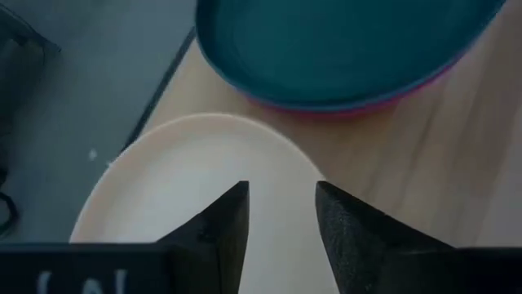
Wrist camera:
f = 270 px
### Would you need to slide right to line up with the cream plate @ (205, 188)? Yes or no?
No

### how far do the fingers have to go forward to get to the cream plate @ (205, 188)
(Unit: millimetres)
71 millimeters

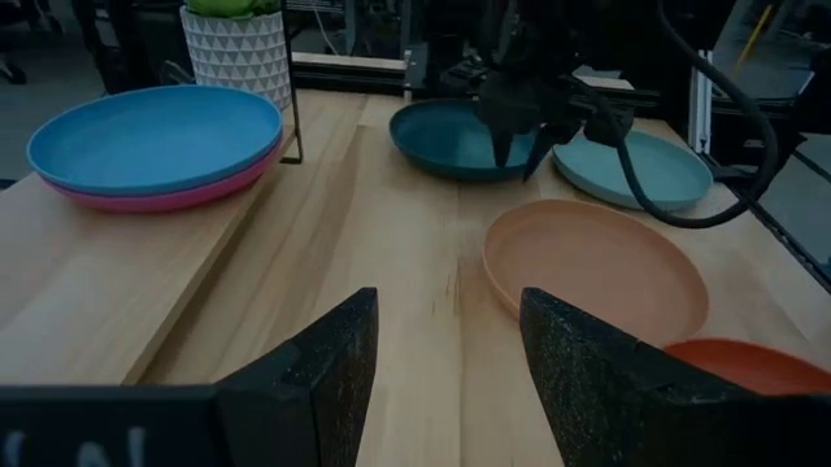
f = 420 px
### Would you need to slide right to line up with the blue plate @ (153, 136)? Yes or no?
No

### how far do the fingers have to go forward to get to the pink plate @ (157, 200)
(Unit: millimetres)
202 millimeters

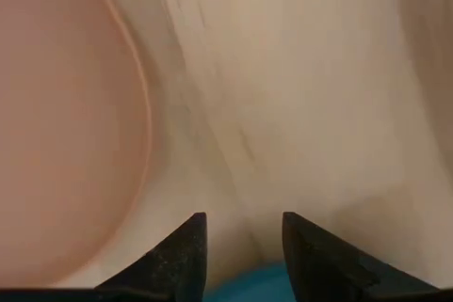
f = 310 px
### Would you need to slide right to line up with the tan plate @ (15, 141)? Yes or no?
No

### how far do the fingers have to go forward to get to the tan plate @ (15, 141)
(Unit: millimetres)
60 millimeters

